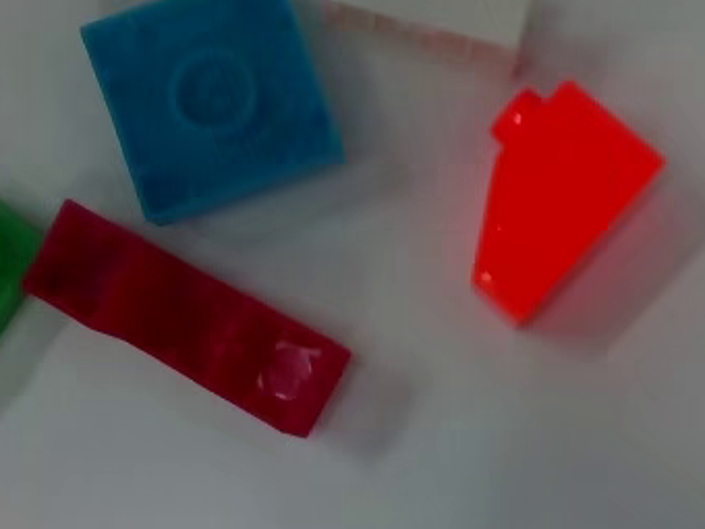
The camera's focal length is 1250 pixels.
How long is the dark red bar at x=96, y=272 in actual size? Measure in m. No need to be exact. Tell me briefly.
0.05 m.
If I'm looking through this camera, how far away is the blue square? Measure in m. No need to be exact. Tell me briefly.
Close to 0.19 m.
